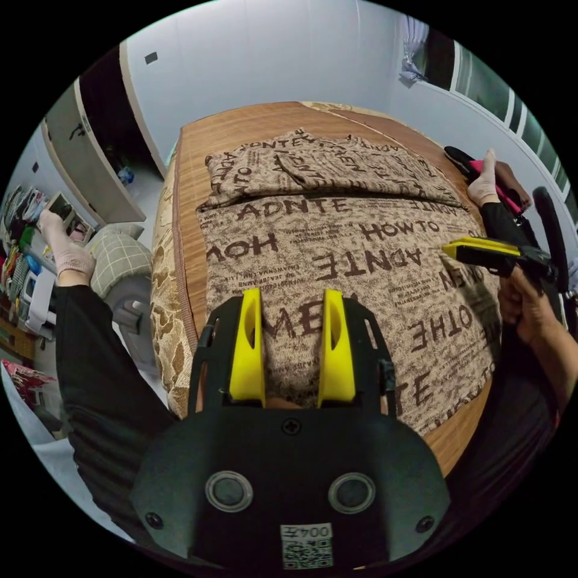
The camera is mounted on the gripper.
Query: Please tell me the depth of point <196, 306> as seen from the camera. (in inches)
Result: 8.6 inches
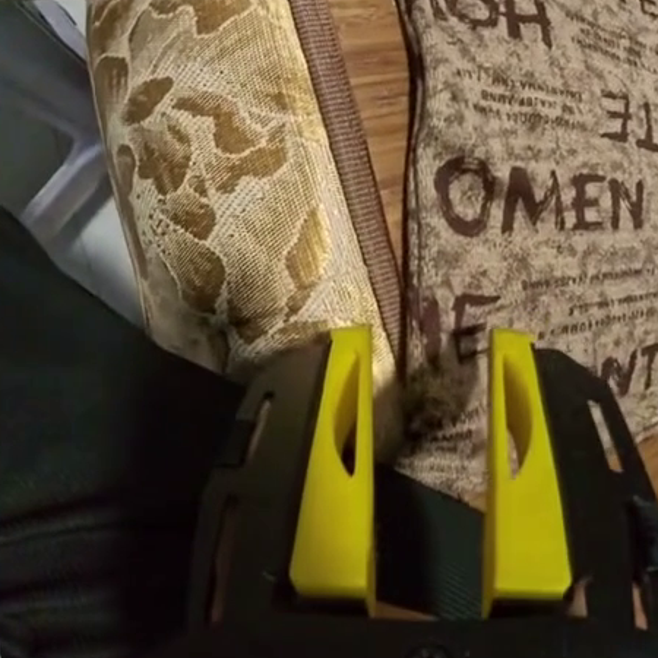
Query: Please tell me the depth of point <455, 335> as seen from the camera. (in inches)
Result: 9.1 inches
